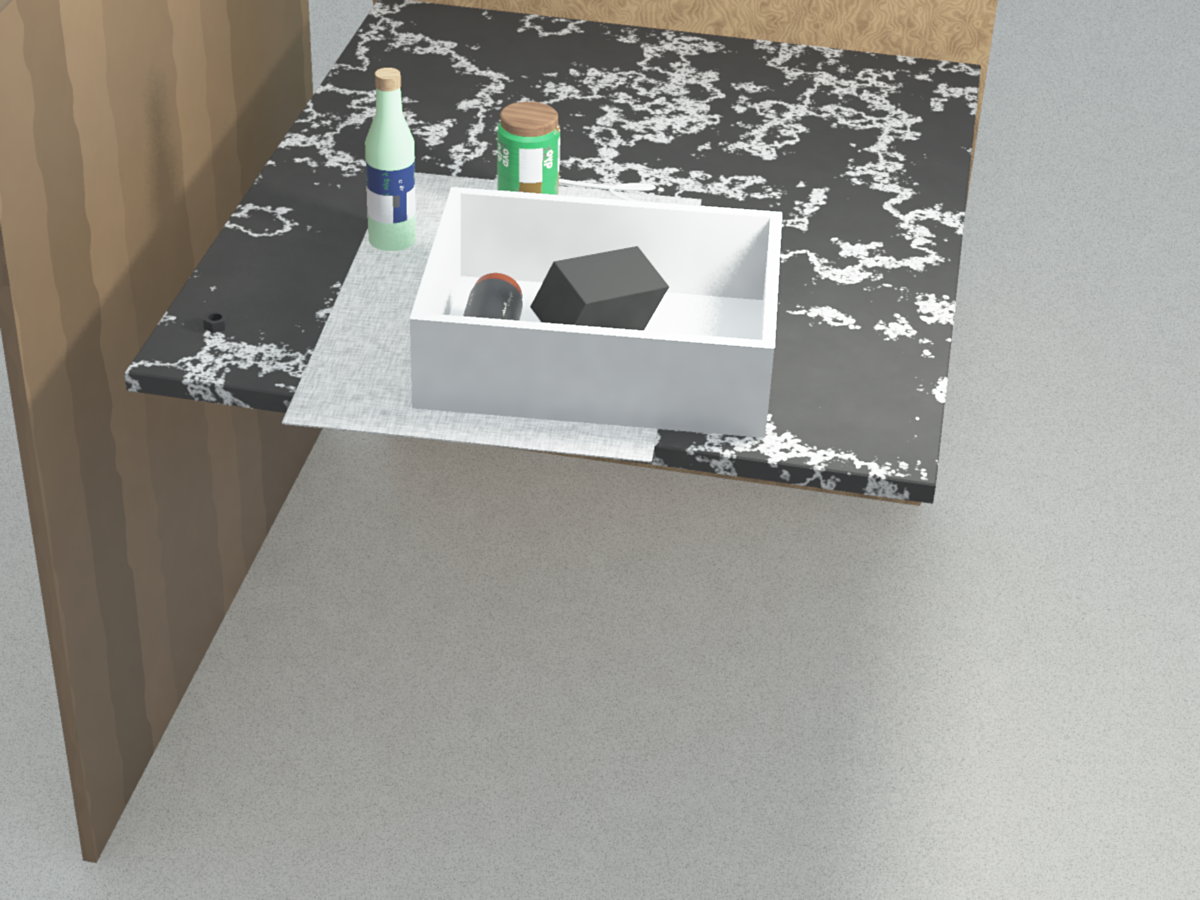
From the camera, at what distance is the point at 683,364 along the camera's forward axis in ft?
7.676

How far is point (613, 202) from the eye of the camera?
2.565 meters

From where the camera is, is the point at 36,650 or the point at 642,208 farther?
the point at 36,650

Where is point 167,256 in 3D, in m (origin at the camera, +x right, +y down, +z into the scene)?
(-0.587, -0.263, 2.892)

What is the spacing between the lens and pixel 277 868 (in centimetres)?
295.0

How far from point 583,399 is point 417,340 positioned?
0.196 metres

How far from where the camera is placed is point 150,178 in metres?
2.788

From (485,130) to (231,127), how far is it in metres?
0.391

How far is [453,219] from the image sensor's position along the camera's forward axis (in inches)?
99.63

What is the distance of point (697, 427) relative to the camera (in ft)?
7.831

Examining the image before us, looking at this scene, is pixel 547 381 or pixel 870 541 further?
pixel 870 541

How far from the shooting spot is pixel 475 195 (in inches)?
101.22

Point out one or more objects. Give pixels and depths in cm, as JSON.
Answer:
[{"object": "box", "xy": [601, 291], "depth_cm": 244.4}]

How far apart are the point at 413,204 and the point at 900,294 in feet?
2.029

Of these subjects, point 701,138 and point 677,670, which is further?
point 677,670

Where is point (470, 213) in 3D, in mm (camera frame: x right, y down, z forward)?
(-157, -287, 2586)

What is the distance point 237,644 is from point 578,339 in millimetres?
1207

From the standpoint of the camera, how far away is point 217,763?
3.112 meters
